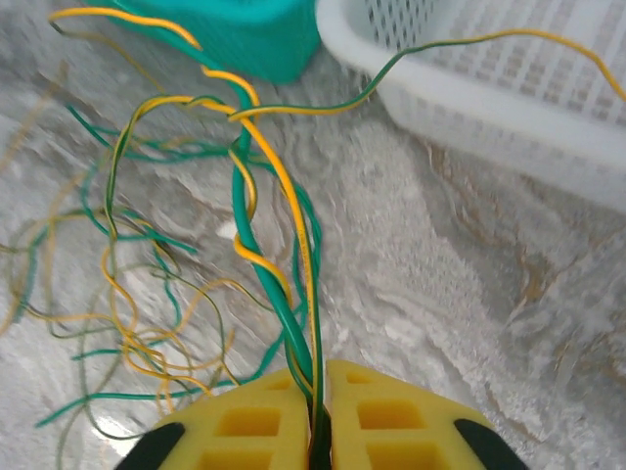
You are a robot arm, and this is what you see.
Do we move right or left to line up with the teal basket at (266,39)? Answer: left
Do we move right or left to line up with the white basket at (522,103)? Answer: right
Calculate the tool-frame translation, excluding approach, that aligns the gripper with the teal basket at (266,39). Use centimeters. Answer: left by 2.9 cm, up by 8.1 cm
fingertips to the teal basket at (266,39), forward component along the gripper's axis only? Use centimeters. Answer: approx. 18.3 cm
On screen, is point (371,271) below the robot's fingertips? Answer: no
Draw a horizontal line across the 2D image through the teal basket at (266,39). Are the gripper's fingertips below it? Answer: yes
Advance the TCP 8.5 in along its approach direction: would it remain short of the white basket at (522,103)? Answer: no
